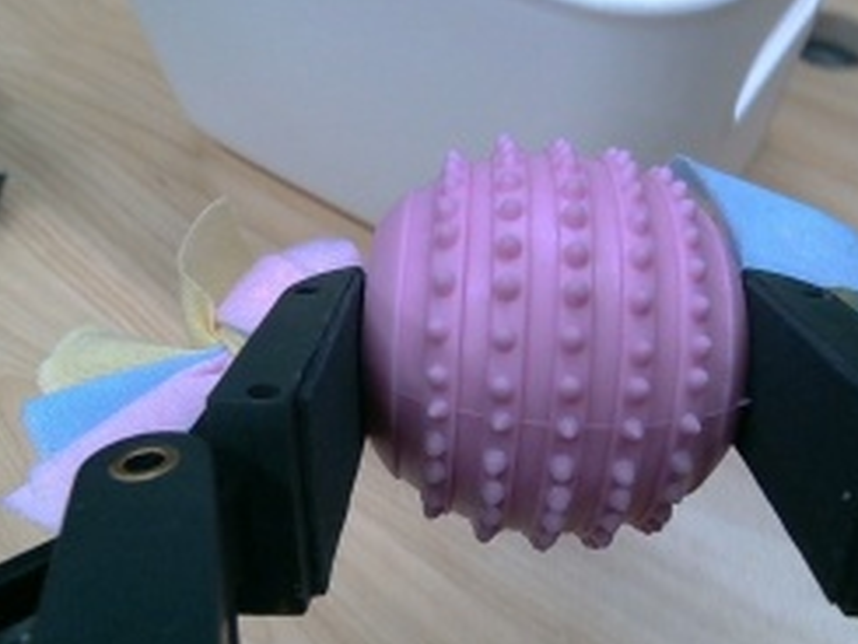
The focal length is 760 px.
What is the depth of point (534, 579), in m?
0.242
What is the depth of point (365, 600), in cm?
24.0
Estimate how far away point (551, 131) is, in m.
0.208
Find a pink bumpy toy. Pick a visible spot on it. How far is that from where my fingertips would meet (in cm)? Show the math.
Where the fingertips would meet: pixel (549, 344), depth ≈ 11.2 cm
Pink bumpy toy: pixel (558, 327), depth ≈ 8.8 cm
Ahead = object depth - fingertip depth = 8.8 - 11.2 = -2.4 cm
Right of the fingertips ≈ -0.1 cm
Down from the fingertips ≈ -0.3 cm
Straight-line distance = √(ahead² + right² + down²) = √((-2.4)² + (-0.1)² + (-0.3)²) = 2.4 cm
